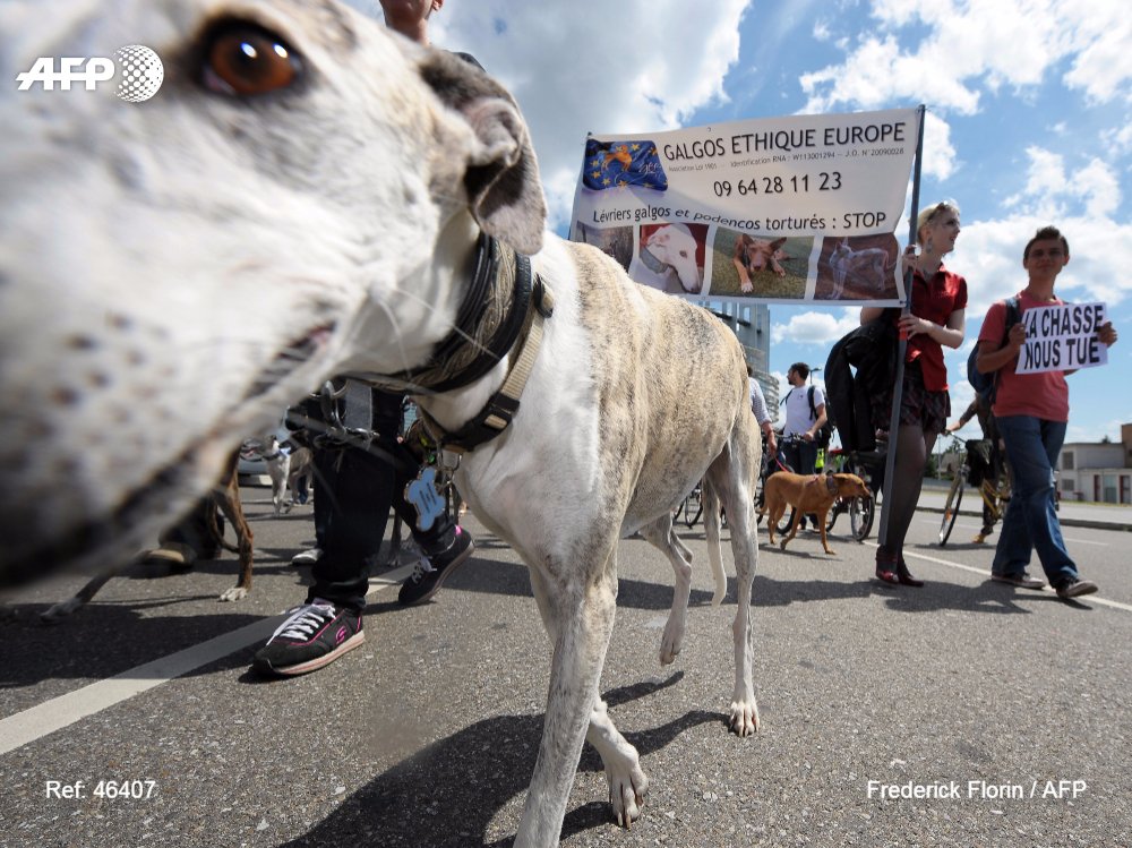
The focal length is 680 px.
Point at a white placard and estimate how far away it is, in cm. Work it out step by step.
Location: (754, 207)
Opposite edges: (574, 207), (903, 204)
Size in the image = √((903 - 574)² + (207 - 204)²) = 329 px
Real size ≈ 175.1 cm
Distance = focal length × real size / size in the image = 680 × 175.1 / 329 = 361.9 cm
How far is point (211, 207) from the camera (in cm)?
88.9
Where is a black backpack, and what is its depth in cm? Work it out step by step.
Location: (991, 377)
Opposite edges: (977, 393), (1014, 298)
Size in the image = √((1014 - 977)² + (393 - 298)²) = 102 px
Real size ≈ 50.8 cm
Distance = focal length × real size / size in the image = 680 × 50.8 / 102 = 338.7 cm
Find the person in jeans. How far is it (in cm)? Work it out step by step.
Location: (1034, 427)
Opposite edges: (1030, 240), (1034, 587)
Size in the image = √((1034 - 1030)² + (587 - 240)²) = 347 px
Real size ≈ 156.7 cm
Distance = focal length × real size / size in the image = 680 × 156.7 / 347 = 307.1 cm
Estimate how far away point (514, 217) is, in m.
1.216
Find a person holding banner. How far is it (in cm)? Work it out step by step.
Location: (922, 377)
Opposite edges: (891, 581), (945, 200)
Size in the image = √((945 - 891)² + (581 - 200)²) = 385 px
Real size ≈ 179.1 cm
Distance = focal length × real size / size in the image = 680 × 179.1 / 385 = 316.3 cm
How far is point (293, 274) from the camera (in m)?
0.931
